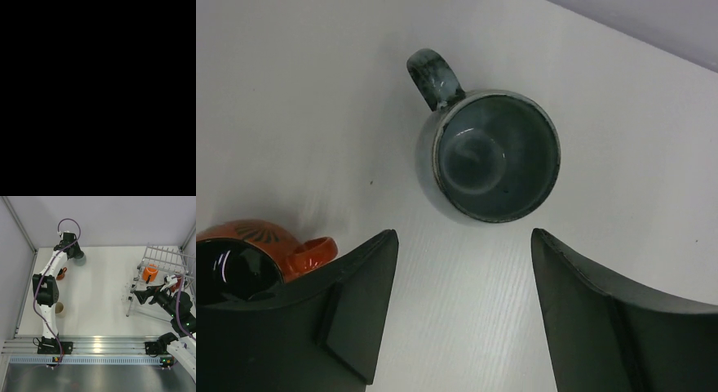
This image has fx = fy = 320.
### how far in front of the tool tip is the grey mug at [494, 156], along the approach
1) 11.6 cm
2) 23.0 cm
1) 11.6 cm

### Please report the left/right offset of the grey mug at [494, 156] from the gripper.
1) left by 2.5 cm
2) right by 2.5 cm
2) right by 2.5 cm

